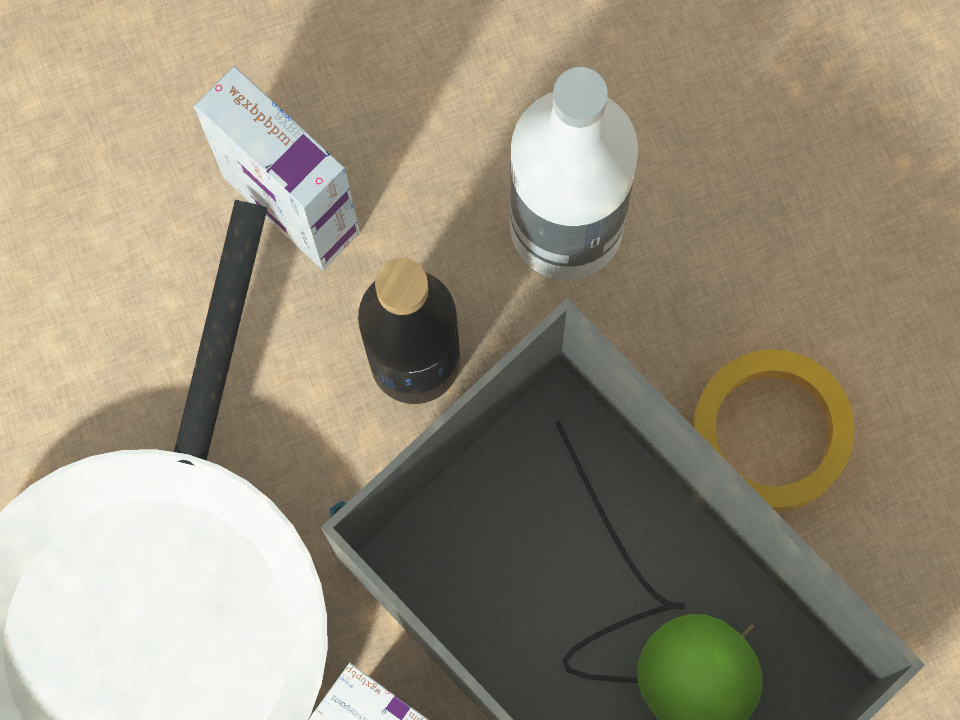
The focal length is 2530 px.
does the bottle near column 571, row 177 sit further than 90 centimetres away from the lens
yes
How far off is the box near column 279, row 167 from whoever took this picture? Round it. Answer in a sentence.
The range from the camera to the box near column 279, row 167 is 153 centimetres.
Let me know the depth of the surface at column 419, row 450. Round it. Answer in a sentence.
The camera is separated from the surface at column 419, row 450 by 150 centimetres.
